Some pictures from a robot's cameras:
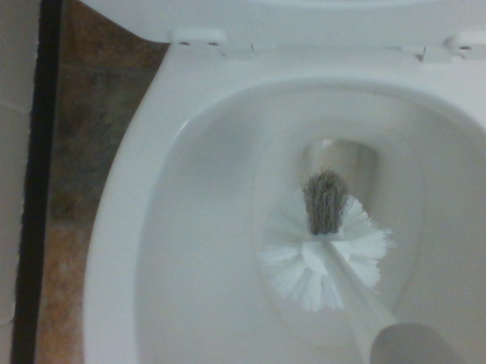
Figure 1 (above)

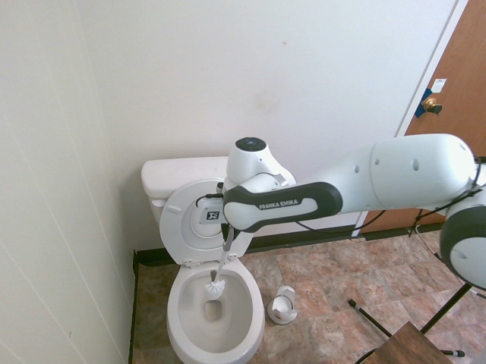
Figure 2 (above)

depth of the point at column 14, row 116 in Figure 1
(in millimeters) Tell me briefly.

I'd say 863 mm.

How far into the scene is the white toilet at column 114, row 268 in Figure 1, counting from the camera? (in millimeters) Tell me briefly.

About 518 mm.

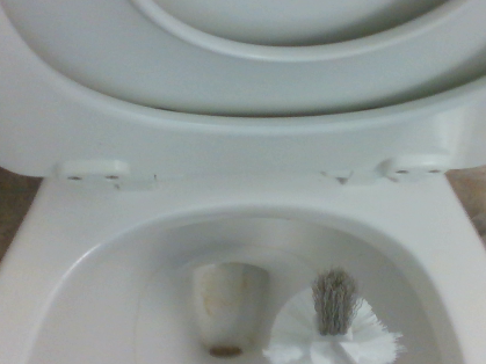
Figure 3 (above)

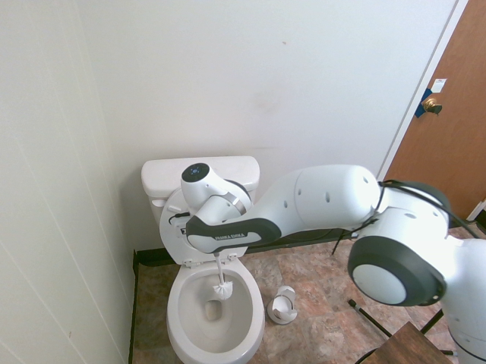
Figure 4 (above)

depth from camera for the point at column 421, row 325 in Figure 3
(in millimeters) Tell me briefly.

I'd say 491 mm.

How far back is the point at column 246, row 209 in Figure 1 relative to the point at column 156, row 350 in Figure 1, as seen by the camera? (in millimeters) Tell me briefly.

The gap is 126 mm.

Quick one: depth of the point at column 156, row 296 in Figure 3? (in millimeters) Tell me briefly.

About 587 mm from the camera.

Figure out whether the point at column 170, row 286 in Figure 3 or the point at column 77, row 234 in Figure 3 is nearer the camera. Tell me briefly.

It's the point at column 77, row 234 in Figure 3.

